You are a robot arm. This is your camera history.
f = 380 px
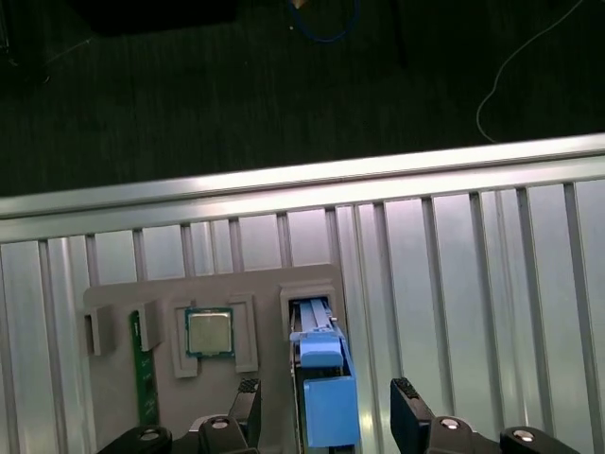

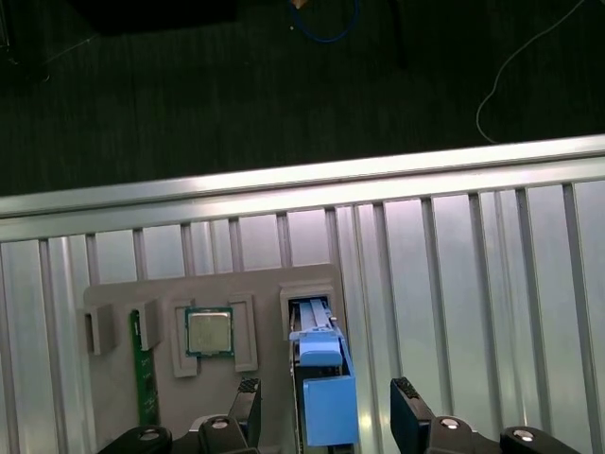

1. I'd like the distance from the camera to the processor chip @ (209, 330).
28.3 centimetres.
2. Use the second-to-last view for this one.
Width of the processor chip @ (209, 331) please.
3.6 centimetres.
